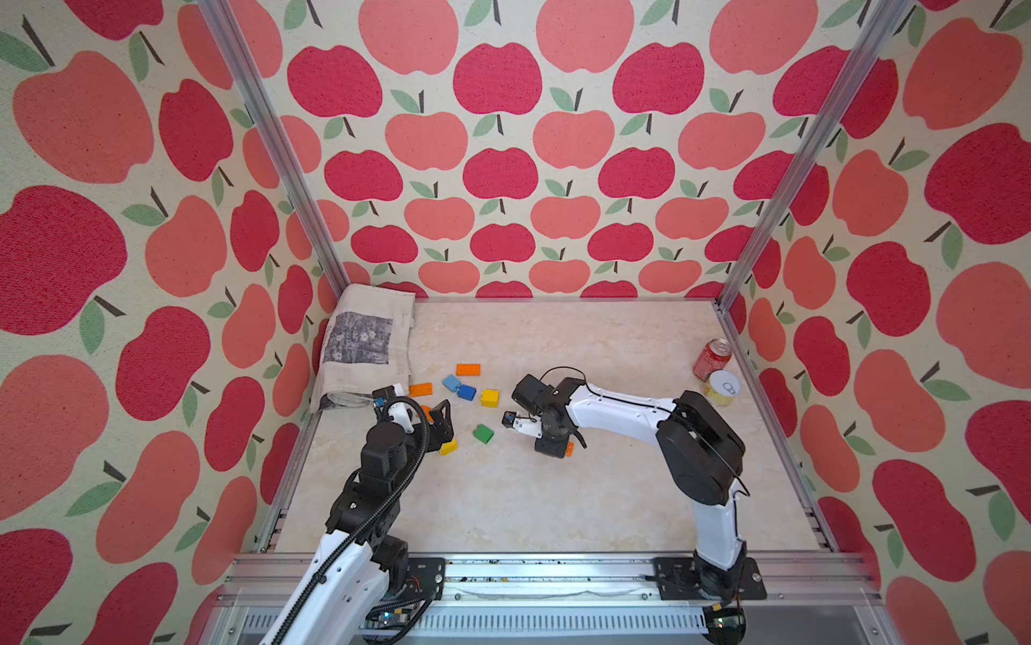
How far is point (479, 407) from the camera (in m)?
1.000
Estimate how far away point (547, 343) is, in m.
1.136
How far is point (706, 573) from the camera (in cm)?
65.4
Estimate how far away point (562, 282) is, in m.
1.233
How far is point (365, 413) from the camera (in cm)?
99.2
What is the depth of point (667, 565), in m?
0.762
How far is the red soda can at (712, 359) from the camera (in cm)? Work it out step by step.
Opposite edges: (698, 379), (726, 339)
Real span ≈ 12.7 cm
Apparent span = √((726 - 698)² + (379 - 339)²) = 49 px
Focal length ≈ 390 px
Depth = focal length · real span / apparent span = 390 · 12.7 / 49 = 101.1 cm
